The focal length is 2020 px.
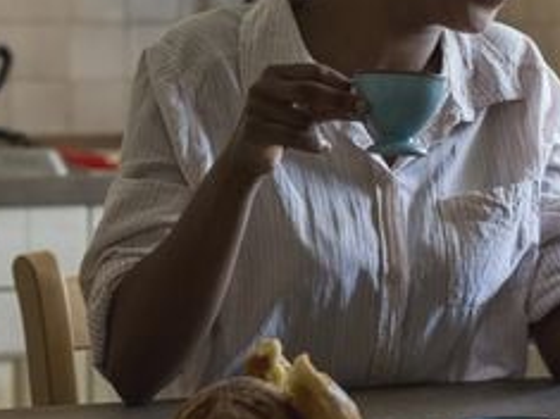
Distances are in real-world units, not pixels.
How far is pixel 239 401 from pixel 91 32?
8.66 feet

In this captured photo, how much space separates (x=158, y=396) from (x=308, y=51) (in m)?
0.36

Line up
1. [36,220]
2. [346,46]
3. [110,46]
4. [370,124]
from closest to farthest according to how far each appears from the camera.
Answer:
[370,124] → [346,46] → [36,220] → [110,46]

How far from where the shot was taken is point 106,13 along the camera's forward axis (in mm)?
3980

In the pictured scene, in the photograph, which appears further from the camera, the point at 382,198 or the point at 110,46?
the point at 110,46

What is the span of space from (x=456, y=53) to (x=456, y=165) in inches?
4.6

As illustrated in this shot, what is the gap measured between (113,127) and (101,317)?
221cm

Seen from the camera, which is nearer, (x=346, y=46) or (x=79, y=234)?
(x=346, y=46)

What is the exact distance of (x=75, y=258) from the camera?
3.28 m

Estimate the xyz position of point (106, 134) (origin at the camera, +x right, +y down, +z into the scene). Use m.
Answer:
(-0.34, -0.15, 3.98)

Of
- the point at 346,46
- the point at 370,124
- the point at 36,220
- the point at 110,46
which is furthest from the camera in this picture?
the point at 110,46

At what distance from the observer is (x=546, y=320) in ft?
6.33

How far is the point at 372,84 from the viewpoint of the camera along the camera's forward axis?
1.59 metres

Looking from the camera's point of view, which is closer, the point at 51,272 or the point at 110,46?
the point at 51,272

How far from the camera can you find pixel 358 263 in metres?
1.85

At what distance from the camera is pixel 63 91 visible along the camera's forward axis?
3.96 metres

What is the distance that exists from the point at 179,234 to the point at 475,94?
389 mm

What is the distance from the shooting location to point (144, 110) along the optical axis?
188cm

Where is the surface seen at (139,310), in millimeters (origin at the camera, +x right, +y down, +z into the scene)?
(-121, 87, 1748)

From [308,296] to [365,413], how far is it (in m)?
0.19

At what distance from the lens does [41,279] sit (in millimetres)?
1889

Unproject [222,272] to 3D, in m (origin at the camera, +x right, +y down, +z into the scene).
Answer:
(-0.05, 0.05, 1.70)

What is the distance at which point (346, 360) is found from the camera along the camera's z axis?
1.87 metres
